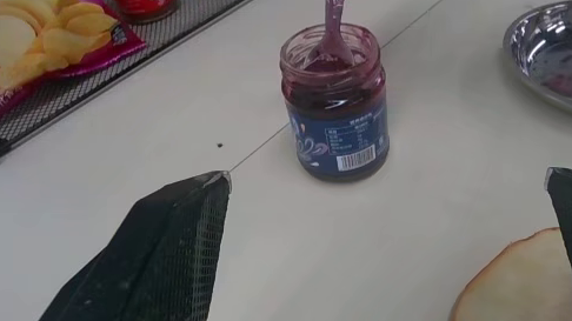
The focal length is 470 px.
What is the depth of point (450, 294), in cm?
22.0
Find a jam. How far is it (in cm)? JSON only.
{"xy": [334, 98], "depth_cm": 23.3}
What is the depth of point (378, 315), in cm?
21.6
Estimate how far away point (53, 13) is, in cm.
32.9
